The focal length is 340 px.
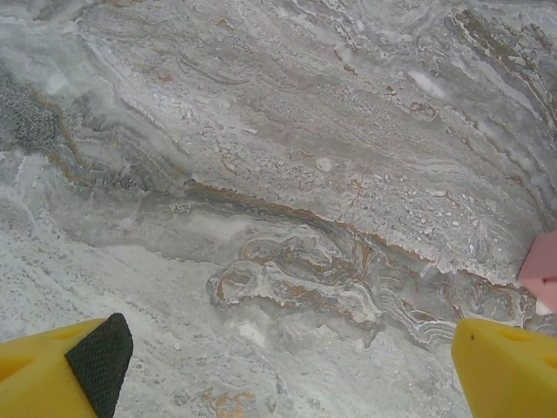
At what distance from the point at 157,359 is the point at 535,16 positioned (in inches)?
16.35

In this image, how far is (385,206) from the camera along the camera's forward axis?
0.749 ft

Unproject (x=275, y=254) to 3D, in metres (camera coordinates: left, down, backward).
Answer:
(0.004, 0.027, -0.206)

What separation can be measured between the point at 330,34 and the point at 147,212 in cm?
19.0

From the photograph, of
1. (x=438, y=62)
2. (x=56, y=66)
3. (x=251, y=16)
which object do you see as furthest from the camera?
(x=438, y=62)

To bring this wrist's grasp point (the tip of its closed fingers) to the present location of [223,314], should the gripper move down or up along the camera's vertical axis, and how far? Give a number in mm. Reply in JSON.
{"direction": "down", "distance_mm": 24}

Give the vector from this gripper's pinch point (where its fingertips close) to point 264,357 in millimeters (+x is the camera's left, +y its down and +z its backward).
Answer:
(12, 47, -96)

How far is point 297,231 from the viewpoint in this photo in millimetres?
213

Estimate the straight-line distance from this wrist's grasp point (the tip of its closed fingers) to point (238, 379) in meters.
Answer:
0.110

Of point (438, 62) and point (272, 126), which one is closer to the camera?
point (272, 126)

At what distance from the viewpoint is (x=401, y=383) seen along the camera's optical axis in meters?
0.198

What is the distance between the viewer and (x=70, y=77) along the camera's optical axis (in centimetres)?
21.5

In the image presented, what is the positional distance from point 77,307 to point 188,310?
58 mm

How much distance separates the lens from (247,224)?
0.208m

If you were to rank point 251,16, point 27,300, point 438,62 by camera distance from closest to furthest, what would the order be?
point 27,300, point 251,16, point 438,62

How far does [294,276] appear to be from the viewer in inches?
8.05

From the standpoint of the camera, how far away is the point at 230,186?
213 millimetres

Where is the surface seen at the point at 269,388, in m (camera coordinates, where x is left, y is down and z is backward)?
(0.007, 0.097, -0.185)

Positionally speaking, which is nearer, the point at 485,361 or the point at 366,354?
the point at 485,361

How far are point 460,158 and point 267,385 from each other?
8.05 inches

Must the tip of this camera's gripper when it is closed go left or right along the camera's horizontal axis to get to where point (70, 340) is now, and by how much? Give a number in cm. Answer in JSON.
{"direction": "left", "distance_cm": 4.9}

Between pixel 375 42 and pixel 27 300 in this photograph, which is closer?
pixel 27 300

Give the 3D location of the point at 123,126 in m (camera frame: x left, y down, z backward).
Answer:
(0.100, -0.052, -0.212)

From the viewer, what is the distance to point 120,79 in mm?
221

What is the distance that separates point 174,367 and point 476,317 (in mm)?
186

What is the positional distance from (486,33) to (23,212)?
1.219 ft

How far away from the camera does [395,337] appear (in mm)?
205
